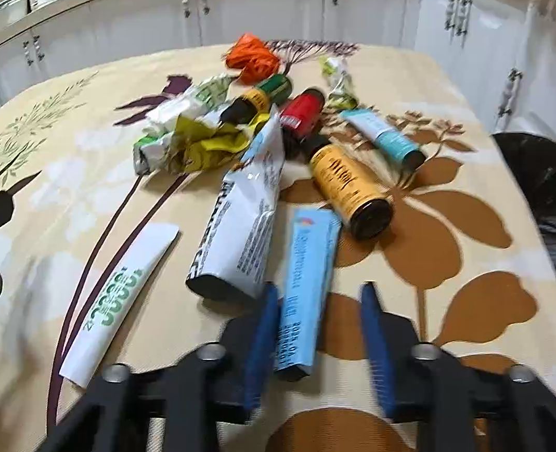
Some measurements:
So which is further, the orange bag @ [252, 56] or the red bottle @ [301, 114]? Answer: The orange bag
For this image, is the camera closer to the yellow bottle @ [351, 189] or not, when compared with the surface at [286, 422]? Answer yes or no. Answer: No
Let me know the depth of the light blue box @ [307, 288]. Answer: Approximately 119 mm
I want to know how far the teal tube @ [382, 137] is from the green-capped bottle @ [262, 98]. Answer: Approximately 95 mm
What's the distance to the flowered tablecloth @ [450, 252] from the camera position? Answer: Approximately 138 mm
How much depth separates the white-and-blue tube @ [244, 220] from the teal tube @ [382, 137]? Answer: Approximately 49 mm
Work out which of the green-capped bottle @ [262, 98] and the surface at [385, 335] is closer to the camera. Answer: The surface at [385, 335]
